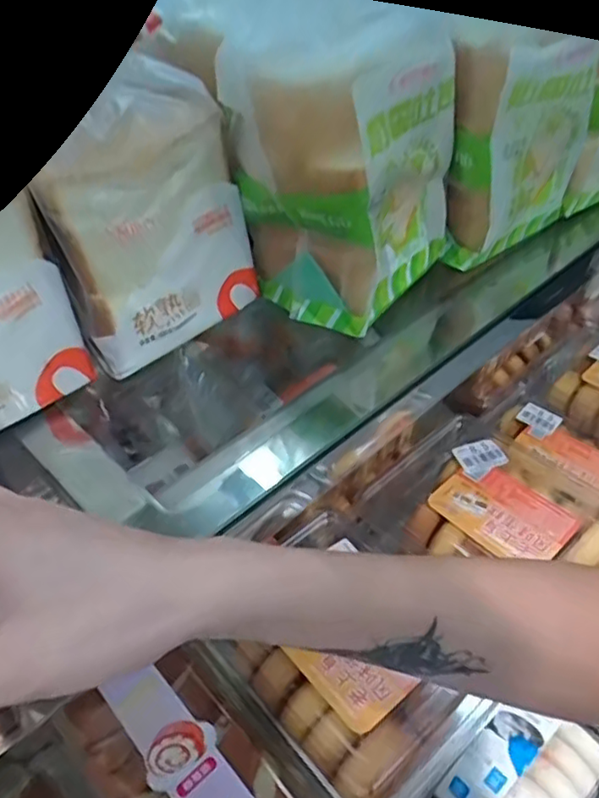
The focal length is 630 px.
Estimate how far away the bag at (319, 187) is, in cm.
38.7
